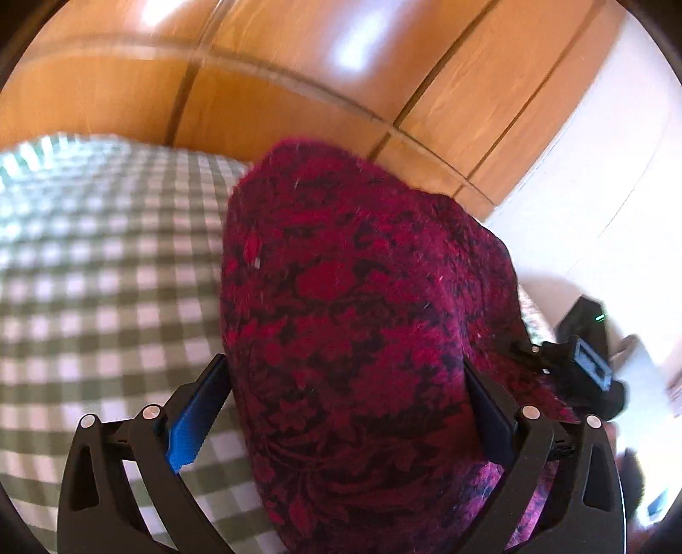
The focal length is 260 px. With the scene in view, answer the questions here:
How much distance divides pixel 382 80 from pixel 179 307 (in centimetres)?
48.7

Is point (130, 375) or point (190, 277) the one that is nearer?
point (130, 375)

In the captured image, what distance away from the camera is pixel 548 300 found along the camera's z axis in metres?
0.86

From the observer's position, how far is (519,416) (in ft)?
0.21

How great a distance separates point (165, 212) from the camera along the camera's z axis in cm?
20.6

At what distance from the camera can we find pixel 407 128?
509mm

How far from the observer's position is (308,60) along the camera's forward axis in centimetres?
29.9

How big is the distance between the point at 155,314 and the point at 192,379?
5.3 cm

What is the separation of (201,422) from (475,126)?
814mm

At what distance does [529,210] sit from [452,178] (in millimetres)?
483

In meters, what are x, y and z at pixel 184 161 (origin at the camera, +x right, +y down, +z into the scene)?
(-0.209, -0.161, 0.275)

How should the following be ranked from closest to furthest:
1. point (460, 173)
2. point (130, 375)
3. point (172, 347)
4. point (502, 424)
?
point (502, 424), point (130, 375), point (172, 347), point (460, 173)

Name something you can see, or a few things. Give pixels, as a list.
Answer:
- dark red patterned garment (354, 341)

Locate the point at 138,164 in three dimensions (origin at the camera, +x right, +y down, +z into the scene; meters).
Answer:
(-0.242, -0.141, 0.219)

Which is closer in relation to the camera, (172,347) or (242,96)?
(172,347)

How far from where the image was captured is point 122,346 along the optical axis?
120mm

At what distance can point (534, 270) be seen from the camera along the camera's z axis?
911 mm

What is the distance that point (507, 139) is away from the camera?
2.186 feet
